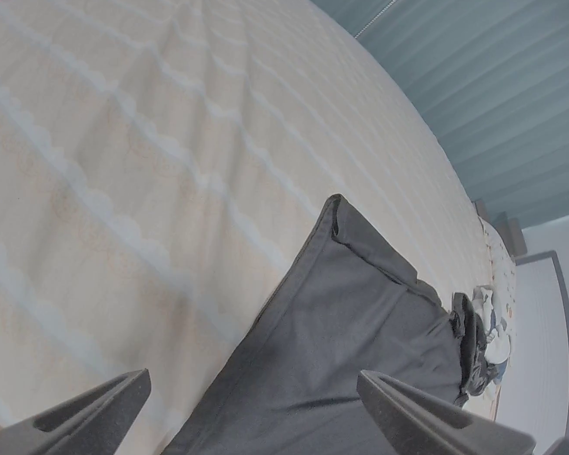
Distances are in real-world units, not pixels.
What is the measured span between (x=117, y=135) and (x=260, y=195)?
13.1 cm

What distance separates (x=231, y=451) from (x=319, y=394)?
90mm

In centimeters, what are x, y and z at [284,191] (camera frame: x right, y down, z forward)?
(0.1, -3.6, 22.8)

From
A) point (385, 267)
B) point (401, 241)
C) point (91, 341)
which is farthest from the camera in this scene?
point (401, 241)

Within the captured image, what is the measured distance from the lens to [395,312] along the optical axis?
10.86 inches

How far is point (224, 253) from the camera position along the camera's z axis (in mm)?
164

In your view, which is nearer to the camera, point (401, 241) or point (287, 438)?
point (287, 438)

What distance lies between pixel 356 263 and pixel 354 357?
0.103 metres

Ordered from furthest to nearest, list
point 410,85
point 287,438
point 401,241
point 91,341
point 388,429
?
point 410,85, point 401,241, point 287,438, point 91,341, point 388,429

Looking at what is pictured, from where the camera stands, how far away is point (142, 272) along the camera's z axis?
0.409 feet

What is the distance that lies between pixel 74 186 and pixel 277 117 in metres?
0.225

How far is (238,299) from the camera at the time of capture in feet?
0.518

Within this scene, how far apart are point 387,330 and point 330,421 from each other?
133 mm

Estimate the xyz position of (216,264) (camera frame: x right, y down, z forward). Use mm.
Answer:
(-49, 26, 157)

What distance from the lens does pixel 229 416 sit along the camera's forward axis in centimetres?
11.5

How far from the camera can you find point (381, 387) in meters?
0.070

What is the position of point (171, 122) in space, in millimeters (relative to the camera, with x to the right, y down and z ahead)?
(-94, -95, 177)

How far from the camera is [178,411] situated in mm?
103

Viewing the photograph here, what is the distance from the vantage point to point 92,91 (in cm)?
14.0

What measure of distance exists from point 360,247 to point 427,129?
3.439 feet

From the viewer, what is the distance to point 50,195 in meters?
0.101

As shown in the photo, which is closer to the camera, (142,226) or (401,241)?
(142,226)
